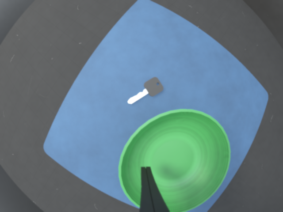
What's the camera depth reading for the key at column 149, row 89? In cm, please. 18.8 cm.
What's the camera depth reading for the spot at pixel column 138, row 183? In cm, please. 17.1 cm.
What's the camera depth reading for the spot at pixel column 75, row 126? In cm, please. 18.4 cm.
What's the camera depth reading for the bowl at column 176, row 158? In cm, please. 18.8 cm.
